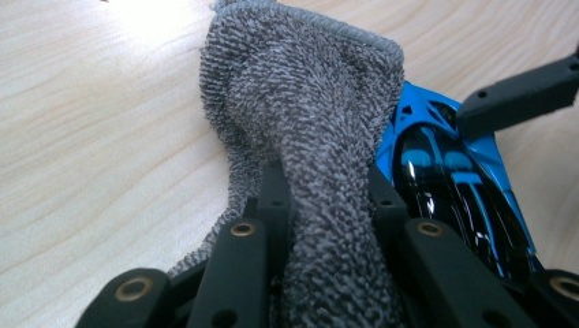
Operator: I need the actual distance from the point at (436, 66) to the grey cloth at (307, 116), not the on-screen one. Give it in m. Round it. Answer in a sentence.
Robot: The direct distance between the point at (436, 66) and the grey cloth at (307, 116) works out to 0.14m.
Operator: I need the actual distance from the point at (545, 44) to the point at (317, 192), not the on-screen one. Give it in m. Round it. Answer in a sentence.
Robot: The direct distance between the point at (545, 44) and the point at (317, 192) works out to 0.25m.
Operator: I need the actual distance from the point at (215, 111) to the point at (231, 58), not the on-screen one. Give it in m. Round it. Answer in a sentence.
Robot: The direct distance between the point at (215, 111) and the point at (231, 58) works out to 0.02m.
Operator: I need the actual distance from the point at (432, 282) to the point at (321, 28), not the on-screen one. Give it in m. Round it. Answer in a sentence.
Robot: The direct distance between the point at (432, 282) and the point at (321, 28) works out to 0.08m.
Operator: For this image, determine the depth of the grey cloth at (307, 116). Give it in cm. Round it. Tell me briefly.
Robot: The grey cloth at (307, 116) sits 8cm from the camera.
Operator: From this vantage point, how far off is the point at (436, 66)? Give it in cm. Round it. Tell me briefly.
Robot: From the lens, the point at (436, 66) is about 18cm away.
